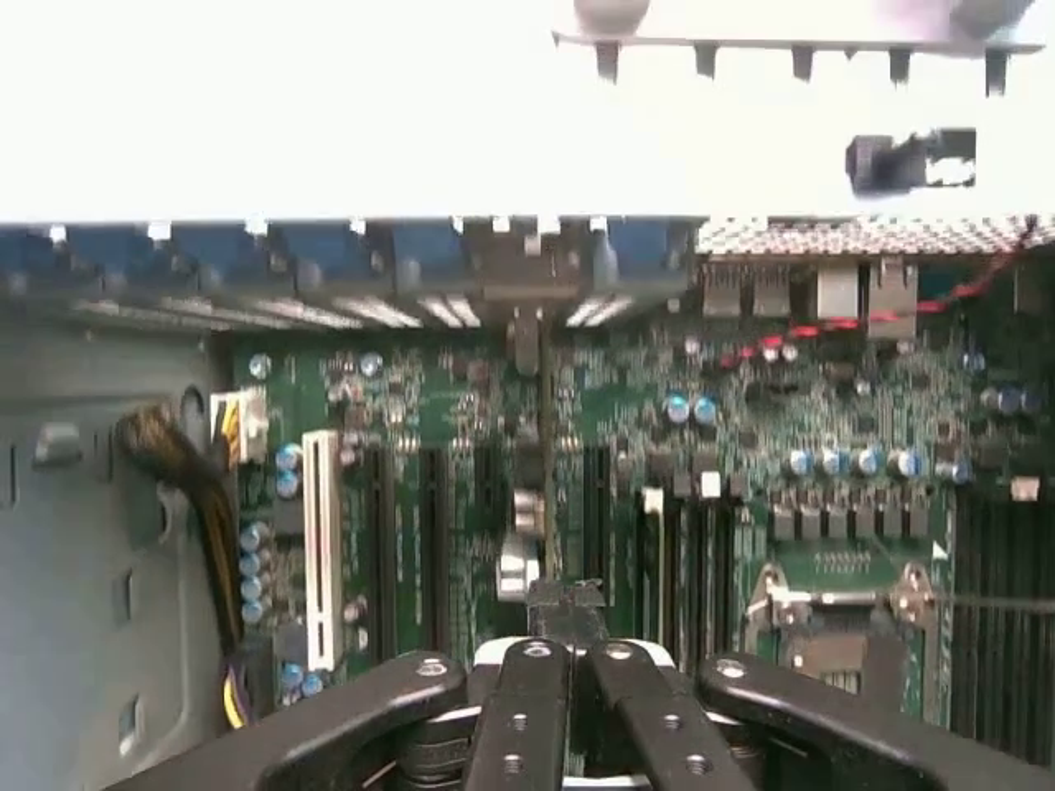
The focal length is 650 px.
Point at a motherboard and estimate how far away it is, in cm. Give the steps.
Location: (764, 486)
Endpoints: (239, 510), (1034, 510)
Apparent size = 1034 - 239 = 795 px
Physical size ≈ 30.5 cm
Depth = focal length × physical size / apparent size = 650 × 30.5 / 795 = 24.9 cm
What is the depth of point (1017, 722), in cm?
25.0
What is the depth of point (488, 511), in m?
0.245
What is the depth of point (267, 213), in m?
0.094
